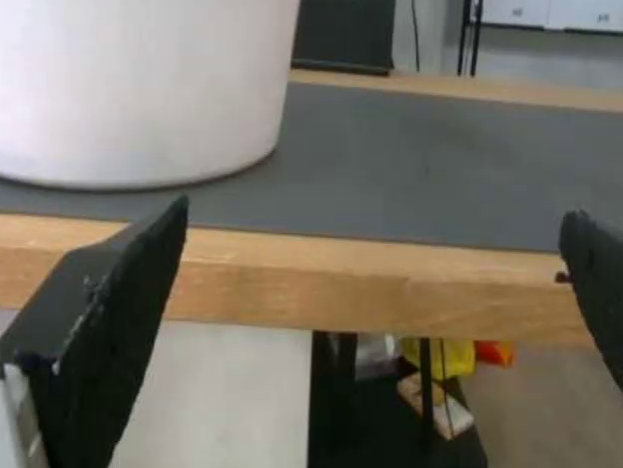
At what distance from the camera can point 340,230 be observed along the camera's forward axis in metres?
0.234

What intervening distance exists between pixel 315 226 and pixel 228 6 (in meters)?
0.091

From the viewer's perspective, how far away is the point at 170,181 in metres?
0.258

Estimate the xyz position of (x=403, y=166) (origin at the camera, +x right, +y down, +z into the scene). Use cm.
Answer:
(6.2, -3.4, 32.3)

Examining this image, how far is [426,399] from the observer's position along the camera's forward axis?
4.058ft

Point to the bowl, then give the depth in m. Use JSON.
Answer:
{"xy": [96, 46], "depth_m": 0.217}

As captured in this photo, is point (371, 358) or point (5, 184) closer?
point (5, 184)

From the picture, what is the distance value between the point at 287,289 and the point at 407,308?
5.2 centimetres

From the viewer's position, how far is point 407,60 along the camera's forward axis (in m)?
2.818

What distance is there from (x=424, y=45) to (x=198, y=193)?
108.27 inches

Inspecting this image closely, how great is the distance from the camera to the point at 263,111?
0.286 meters

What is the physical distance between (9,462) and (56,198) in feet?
0.644

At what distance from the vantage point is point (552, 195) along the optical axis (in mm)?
295

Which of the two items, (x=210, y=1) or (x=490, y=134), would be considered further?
(x=490, y=134)

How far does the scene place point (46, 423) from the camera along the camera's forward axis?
8.0cm

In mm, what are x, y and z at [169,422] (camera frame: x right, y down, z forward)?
(-299, 298, 1042)

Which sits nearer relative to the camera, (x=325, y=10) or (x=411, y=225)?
(x=411, y=225)

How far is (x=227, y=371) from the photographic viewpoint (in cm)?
101.1
